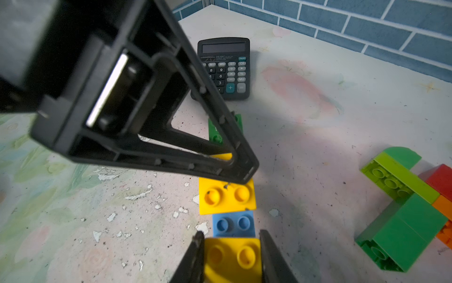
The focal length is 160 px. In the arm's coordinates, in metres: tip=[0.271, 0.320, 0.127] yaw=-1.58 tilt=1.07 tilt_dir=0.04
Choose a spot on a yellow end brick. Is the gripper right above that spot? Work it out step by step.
Yellow end brick: pixel (232, 260)
Where the gripper would land: (229, 237)
Offset right in the image ≈ 0.002 m
Offset up in the image ≈ -0.011 m
Image right, in the arm's axes = (cos(yaw), sin(yaw)) = (cos(-1.58), sin(-1.58)) = (-0.009, -1.000)
Image up, in the arm's axes = (-sin(yaw), cos(yaw)) = (1.000, -0.009)
Move = offset right × image right + offset up × image up = 0.002 × (-0.009, -1.000) + (-0.011) × (1.000, -0.009) = (-0.011, -0.002) m
Goal = tip + move = (0.271, 0.320) + (-0.011, -0.002) = (0.260, 0.318) m
Length of the move = √((-0.011)² + (-0.002)²) = 0.011 m
Lined up (within 0.02 m)? 0.011 < 0.02, so yes
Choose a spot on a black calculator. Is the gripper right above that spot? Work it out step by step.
Black calculator: pixel (225, 68)
Where the gripper would land: (229, 237)
Offset right in the image ≈ -0.018 m
Offset up in the image ≈ 0.312 m
Image right, in the arm's axes = (cos(yaw), sin(yaw)) = (cos(-1.58), sin(-1.58)) = (-0.009, -1.000)
Image up, in the arm's axes = (-sin(yaw), cos(yaw)) = (1.000, -0.009)
Move = offset right × image right + offset up × image up = -0.018 × (-0.009, -1.000) + 0.312 × (1.000, -0.009) = (0.312, 0.015) m
Goal = tip + move = (0.271, 0.320) + (0.312, 0.015) = (0.583, 0.335) m
Length of the move = √(0.312² + 0.015²) = 0.312 m
Lined up (within 0.02 m)? 0.312 ≥ 0.02, so no
